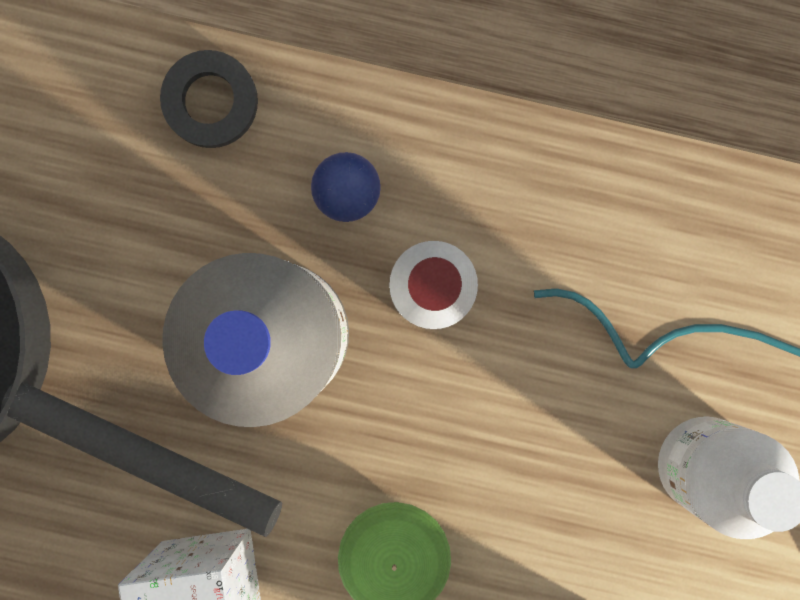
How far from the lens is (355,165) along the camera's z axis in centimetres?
116.7

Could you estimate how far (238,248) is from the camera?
120.4cm

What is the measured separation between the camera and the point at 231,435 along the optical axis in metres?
1.204

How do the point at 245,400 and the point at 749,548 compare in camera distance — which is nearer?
the point at 245,400

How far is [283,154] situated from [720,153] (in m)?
0.273

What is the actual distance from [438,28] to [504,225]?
680 millimetres

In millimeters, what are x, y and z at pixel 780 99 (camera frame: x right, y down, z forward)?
(365, -192, 1848)

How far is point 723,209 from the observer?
120.4cm

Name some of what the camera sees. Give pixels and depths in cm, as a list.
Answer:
- bottle (433, 284): 106.8 cm

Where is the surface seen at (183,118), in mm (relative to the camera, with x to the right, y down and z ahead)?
(-133, -112, 1186)

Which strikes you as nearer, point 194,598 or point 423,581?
point 194,598

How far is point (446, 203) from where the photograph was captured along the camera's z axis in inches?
47.42

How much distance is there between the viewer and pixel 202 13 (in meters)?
1.849

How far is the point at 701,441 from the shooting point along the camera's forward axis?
1092 millimetres

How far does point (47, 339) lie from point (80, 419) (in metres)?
0.104

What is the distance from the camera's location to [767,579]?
120.4 centimetres

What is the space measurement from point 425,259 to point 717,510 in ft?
0.690

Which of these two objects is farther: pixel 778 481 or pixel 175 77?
pixel 175 77
